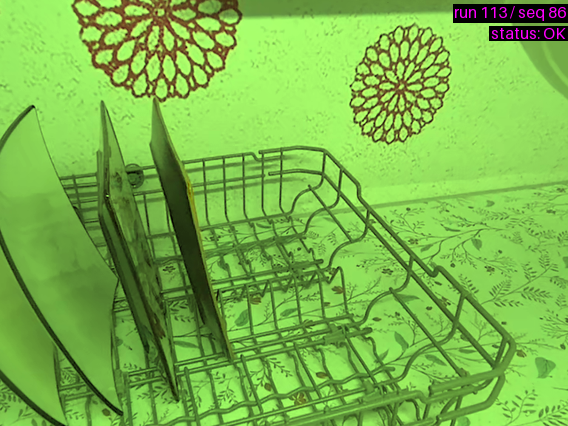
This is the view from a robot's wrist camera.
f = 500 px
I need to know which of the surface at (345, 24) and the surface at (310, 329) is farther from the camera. The surface at (345, 24)
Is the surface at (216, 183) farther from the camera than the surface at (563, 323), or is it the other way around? The surface at (216, 183)
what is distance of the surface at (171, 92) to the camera 27.0 in
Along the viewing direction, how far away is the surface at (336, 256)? 26.9 in
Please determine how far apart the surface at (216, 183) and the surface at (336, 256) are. 8.1 in
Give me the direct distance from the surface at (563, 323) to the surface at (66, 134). 26.0 in
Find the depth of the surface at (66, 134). 26.1 in
